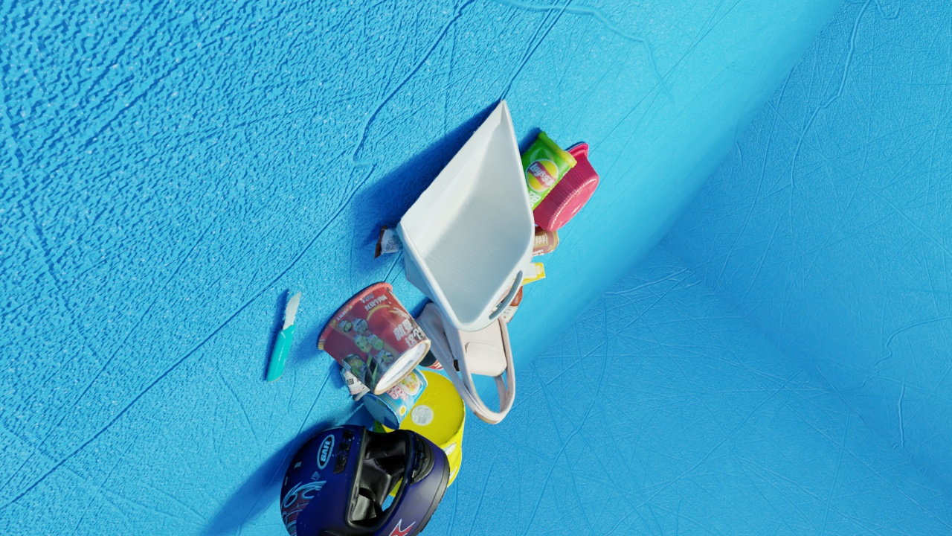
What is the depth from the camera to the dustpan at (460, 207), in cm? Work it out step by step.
Opposite edges: (504, 102), (465, 330)
Actual span parallel to the image plane ≈ 30.1 cm
Span in the image = √((504 - 465)² + (330 - 102)²) = 231 px
Focal length ≈ 680 px
Depth = focal length · actual span / span in the image = 680 · 30.1 / 231 = 88.6 cm
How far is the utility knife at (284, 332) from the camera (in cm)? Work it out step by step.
Opposite edges: (298, 291), (271, 381)
Actual span parallel to the image plane ≈ 11.6 cm
Span in the image = √((298 - 271)² + (381 - 291)²) = 94 px
Depth = focal length · actual span / span in the image = 680 · 11.6 / 94 = 83.9 cm
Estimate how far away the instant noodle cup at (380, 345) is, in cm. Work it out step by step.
Opposite edges: (322, 350), (389, 283)
Actual span parallel to the image plane ≈ 13.5 cm
Span in the image = √((389 - 322)² + (350 - 283)²) = 95 px
Depth = focal length · actual span / span in the image = 680 · 13.5 / 95 = 96.6 cm
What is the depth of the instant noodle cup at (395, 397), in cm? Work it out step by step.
Opposite edges: (367, 411), (427, 383)
Actual span parallel to the image plane ≈ 13.3 cm
Span in the image = √((427 - 367)² + (411 - 383)²) = 66 px
Depth = focal length · actual span / span in the image = 680 · 13.3 / 66 = 137.0 cm
